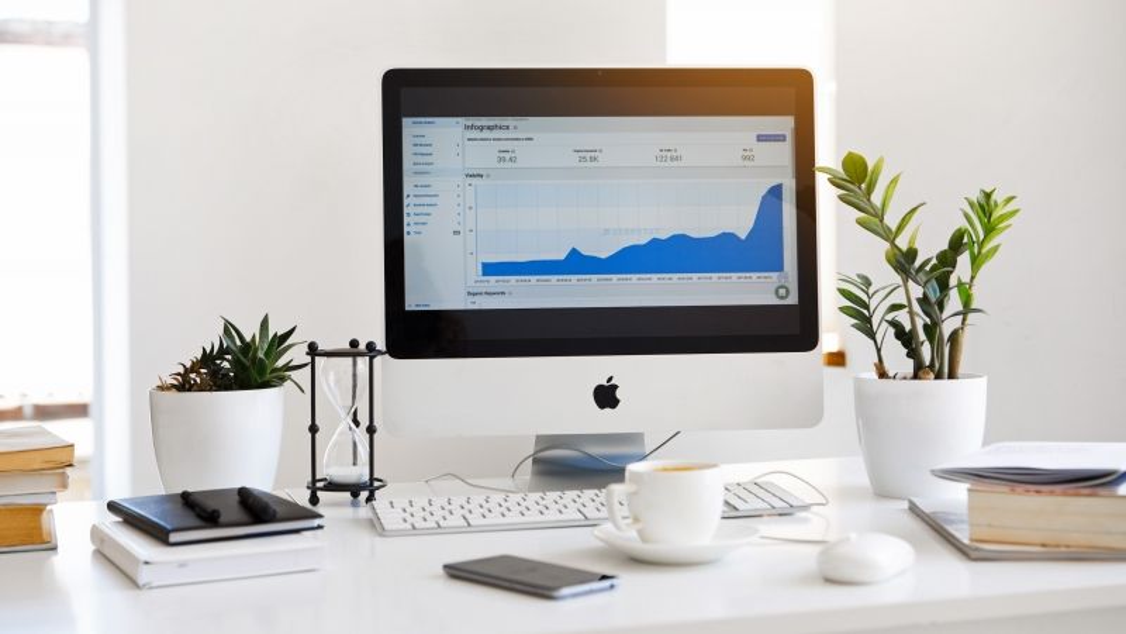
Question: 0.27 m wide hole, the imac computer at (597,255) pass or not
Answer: Nope

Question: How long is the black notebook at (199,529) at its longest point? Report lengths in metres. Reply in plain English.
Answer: close to 0.19 m

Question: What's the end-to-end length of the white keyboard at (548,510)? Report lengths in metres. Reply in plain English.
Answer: 0.43 m.

